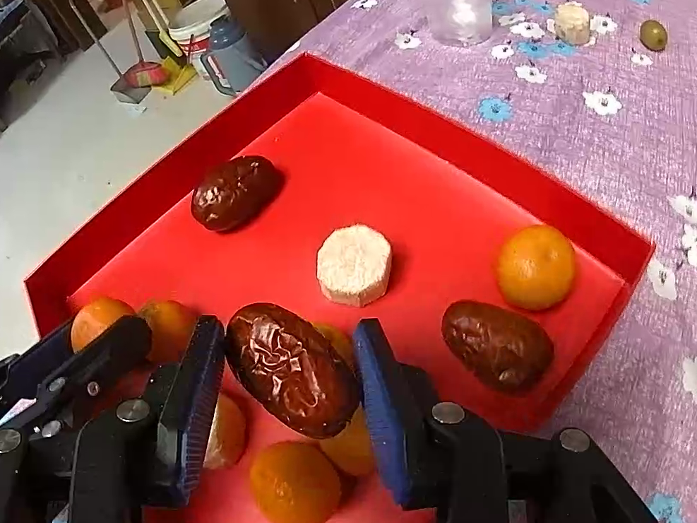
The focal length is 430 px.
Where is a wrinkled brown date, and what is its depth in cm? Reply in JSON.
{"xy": [292, 379], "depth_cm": 10.6}
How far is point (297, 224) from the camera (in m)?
0.234
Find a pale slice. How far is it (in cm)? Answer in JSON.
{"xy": [572, 22], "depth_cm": 24.2}
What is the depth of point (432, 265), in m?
0.193
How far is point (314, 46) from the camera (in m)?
0.346
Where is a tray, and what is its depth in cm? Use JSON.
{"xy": [503, 167], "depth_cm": 18.5}
